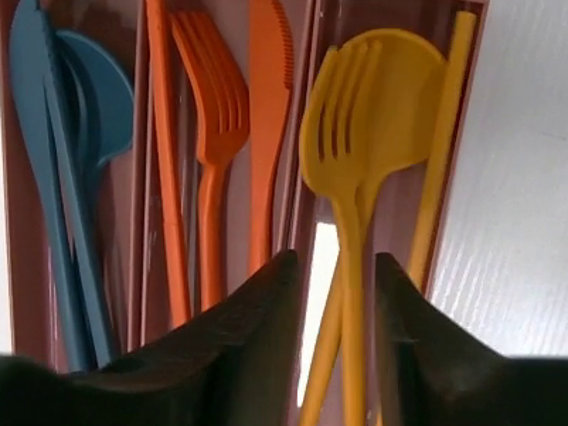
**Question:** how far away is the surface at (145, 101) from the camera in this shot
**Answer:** Approximately 17.5 cm

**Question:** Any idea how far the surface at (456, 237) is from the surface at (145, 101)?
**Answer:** Approximately 11.0 cm

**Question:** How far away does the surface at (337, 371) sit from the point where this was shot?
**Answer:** Approximately 20.9 cm

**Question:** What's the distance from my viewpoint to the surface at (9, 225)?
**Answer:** Approximately 20.0 cm

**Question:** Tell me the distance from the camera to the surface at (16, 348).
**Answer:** Approximately 22.1 cm

